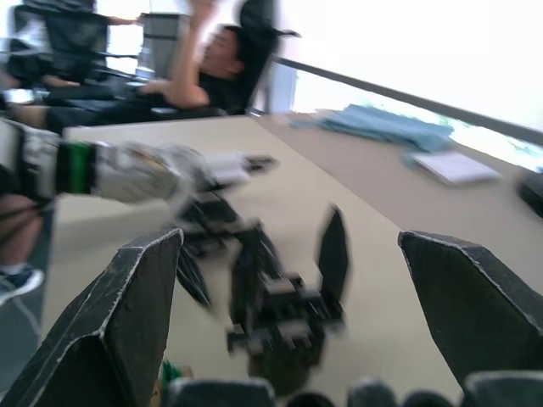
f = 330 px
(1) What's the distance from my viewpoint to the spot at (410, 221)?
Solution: 438 mm
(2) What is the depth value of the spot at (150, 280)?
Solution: 76 mm
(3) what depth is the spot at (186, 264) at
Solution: 307 mm
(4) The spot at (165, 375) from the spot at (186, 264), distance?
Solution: 103 mm
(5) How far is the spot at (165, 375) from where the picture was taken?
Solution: 223 mm
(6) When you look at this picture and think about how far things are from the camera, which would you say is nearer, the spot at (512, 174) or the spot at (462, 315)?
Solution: the spot at (462, 315)
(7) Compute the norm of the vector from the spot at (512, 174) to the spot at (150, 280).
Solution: 709 mm
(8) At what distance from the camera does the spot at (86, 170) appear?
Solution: 328 mm
